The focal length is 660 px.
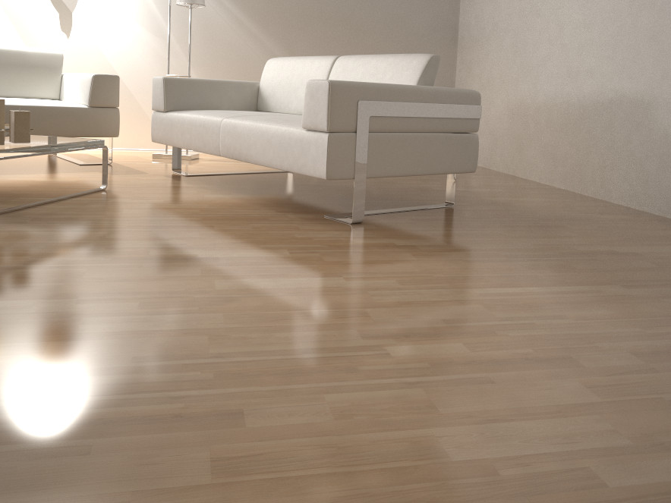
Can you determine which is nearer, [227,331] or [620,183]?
[227,331]

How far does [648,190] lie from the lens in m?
3.34

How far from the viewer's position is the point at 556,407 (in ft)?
3.92

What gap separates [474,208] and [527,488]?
2.38m

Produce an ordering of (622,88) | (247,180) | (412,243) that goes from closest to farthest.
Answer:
1. (412,243)
2. (622,88)
3. (247,180)

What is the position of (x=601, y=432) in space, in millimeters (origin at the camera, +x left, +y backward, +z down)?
(-431, -1117, 290)

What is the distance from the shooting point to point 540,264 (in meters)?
2.19

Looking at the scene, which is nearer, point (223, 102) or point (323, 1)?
point (223, 102)

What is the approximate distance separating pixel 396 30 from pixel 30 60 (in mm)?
2877

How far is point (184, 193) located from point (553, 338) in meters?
2.20

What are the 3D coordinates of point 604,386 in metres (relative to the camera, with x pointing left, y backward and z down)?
(-0.51, -1.29, 0.25)

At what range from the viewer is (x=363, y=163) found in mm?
2673

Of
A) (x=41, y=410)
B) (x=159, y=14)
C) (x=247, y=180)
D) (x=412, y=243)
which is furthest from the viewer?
(x=159, y=14)

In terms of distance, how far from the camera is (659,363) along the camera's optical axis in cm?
141

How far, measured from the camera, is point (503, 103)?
486cm

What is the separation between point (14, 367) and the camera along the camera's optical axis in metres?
1.27

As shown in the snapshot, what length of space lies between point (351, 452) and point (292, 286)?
33.2 inches

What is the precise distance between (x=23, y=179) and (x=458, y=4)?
3.84 metres

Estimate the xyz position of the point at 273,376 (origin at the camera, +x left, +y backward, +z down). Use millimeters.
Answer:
(113, -1276, 227)

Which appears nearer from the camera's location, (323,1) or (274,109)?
(274,109)

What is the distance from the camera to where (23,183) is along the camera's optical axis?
11.1 ft

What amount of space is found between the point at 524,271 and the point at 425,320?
2.06 feet

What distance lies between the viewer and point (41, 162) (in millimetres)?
4249
